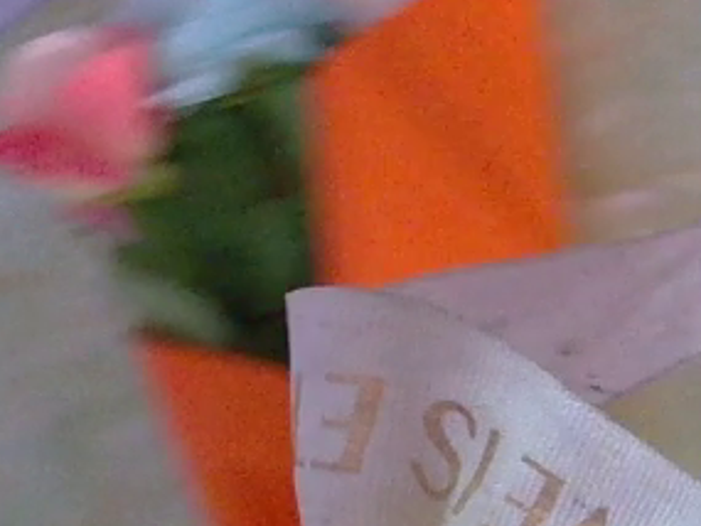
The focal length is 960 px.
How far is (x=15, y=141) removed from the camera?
349 mm

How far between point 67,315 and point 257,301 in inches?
6.03

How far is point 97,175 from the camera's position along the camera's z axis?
34.6 centimetres

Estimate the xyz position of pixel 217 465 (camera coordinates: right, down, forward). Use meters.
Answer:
(-0.045, 0.070, 0.336)

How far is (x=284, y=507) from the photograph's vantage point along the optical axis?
32.9cm

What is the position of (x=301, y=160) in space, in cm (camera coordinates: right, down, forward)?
(-1.7, -3.6, 33.6)

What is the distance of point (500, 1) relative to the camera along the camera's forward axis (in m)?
0.301

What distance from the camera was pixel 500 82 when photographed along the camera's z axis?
298mm

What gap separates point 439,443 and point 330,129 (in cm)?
20.8

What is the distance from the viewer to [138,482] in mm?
420

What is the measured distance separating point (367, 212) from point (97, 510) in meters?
0.220

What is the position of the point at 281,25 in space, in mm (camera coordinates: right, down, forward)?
(-24, -83, 333)

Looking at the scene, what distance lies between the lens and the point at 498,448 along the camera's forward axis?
98mm

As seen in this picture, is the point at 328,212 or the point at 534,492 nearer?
the point at 534,492

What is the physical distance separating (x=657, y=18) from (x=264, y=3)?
13.6 cm

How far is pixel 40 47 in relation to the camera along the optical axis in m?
0.340

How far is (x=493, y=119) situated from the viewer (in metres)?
0.295

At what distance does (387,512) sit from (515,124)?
0.219m

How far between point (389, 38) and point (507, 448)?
217mm
